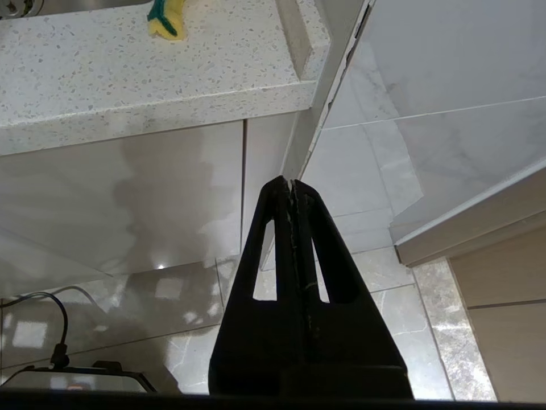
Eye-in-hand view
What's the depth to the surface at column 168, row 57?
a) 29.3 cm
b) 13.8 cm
a)
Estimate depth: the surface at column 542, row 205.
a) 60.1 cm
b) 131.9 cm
a)
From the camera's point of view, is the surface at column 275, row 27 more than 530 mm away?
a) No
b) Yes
a)
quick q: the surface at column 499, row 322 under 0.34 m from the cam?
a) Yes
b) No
b)
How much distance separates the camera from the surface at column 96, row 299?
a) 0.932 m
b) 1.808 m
a)
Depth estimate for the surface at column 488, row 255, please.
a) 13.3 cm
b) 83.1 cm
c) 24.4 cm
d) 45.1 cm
b)
